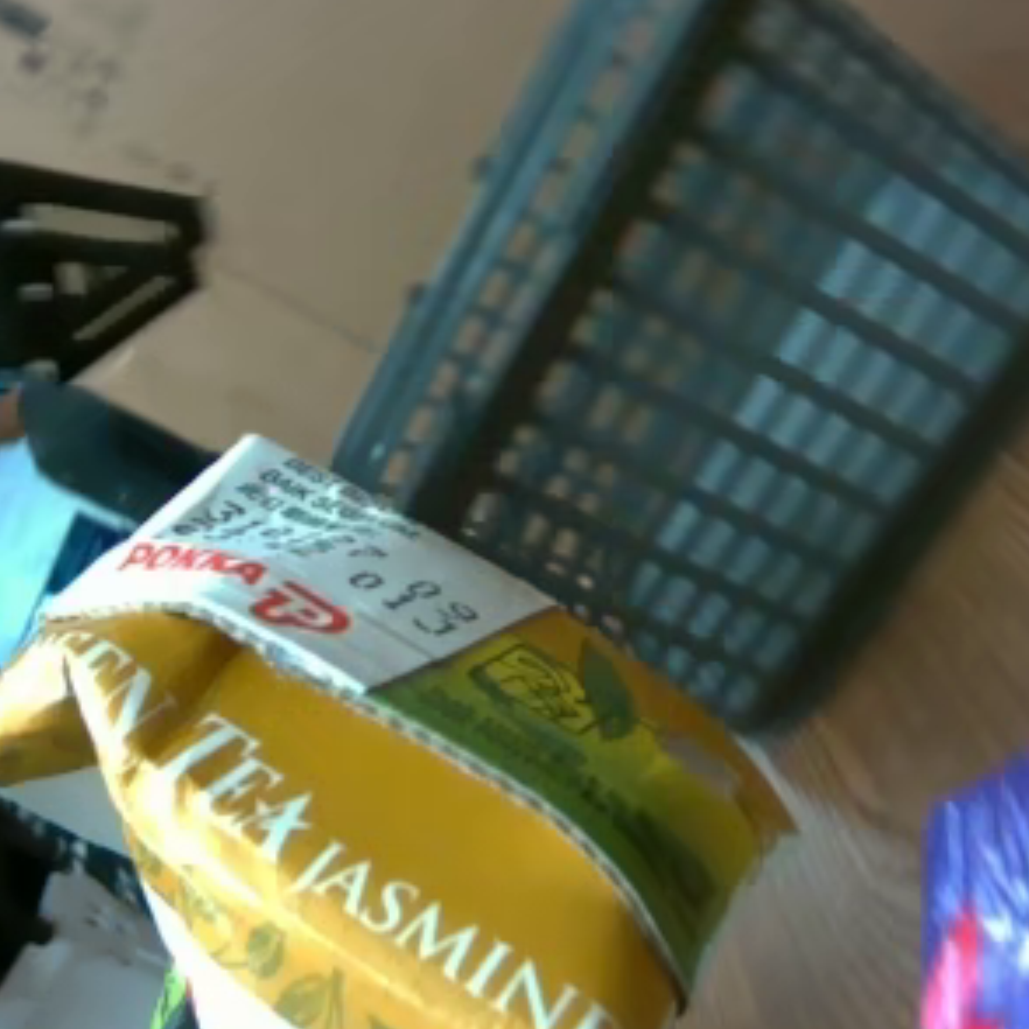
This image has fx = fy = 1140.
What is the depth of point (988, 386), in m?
0.584
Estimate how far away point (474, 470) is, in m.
0.542
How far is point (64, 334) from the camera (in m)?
0.412
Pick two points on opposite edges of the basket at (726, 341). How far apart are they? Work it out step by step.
True size ≈ 35.4 cm
Edge pixels: (483, 162), (971, 471)
Apparent size = √((971 - 483)² + (471 - 162)²) = 578 px
